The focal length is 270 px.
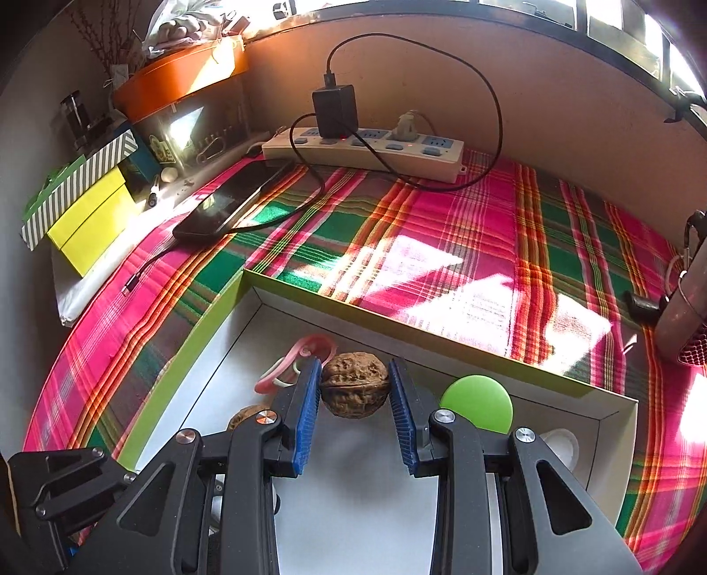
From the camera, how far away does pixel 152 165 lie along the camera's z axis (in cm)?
37.7

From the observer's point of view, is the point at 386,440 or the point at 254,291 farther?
the point at 254,291

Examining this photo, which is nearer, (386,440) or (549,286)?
(386,440)

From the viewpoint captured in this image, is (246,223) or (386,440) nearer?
(386,440)

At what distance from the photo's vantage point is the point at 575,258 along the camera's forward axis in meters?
0.181

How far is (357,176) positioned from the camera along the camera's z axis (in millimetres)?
277

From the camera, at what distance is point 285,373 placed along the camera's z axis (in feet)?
0.452

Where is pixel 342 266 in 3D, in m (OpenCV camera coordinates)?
(-0.006, -0.022, 0.194)

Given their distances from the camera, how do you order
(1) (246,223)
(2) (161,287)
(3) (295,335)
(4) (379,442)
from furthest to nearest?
(1) (246,223)
(2) (161,287)
(3) (295,335)
(4) (379,442)

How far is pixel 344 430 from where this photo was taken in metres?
0.127

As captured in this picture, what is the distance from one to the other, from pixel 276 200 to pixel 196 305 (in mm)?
138

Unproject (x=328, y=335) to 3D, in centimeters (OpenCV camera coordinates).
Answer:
(-1.3, 2.3, 15.8)

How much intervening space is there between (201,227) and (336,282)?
0.510 feet

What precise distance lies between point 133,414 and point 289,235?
19.4cm

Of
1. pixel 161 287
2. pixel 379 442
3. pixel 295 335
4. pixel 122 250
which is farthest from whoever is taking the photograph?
pixel 122 250

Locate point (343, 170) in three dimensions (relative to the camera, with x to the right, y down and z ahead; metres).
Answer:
(-0.010, -0.144, 0.288)

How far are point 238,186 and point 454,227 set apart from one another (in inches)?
9.18

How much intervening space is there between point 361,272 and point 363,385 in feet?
0.326

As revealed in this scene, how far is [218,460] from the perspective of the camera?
63 millimetres

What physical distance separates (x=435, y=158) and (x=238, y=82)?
38.4 cm

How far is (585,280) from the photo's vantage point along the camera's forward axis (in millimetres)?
166

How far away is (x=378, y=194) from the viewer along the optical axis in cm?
24.6

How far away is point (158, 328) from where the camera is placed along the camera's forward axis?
0.594 feet
